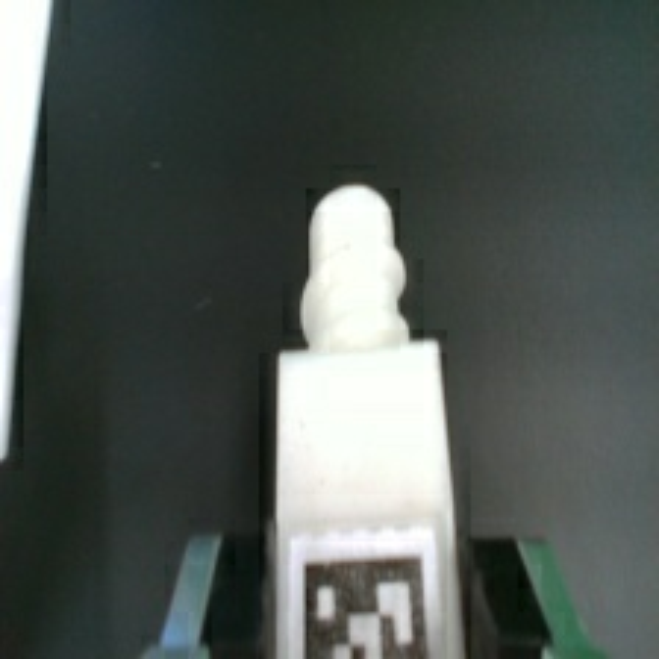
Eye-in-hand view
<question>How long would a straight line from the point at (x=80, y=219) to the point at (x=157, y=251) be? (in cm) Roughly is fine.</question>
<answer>3 centimetres</answer>
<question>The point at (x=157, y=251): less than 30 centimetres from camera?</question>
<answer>yep</answer>
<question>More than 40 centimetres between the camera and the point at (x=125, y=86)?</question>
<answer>nope</answer>
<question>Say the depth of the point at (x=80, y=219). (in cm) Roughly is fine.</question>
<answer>17 centimetres</answer>
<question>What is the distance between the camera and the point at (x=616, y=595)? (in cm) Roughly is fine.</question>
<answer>13 centimetres</answer>
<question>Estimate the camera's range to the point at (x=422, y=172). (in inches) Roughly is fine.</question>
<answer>7 inches</answer>
